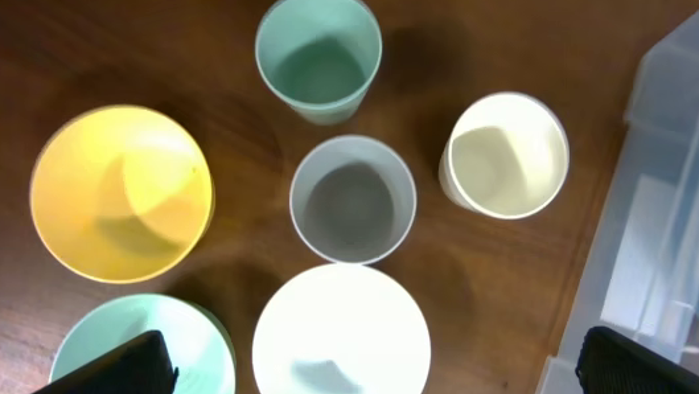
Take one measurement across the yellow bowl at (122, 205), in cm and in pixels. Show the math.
Physical size ≈ 12.0 cm
Edge pixels: (121, 106), (121, 282)
Size in the image = 282 - 106 = 176 px
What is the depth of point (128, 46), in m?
0.343
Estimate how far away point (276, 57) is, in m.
0.300
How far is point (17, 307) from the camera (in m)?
0.323
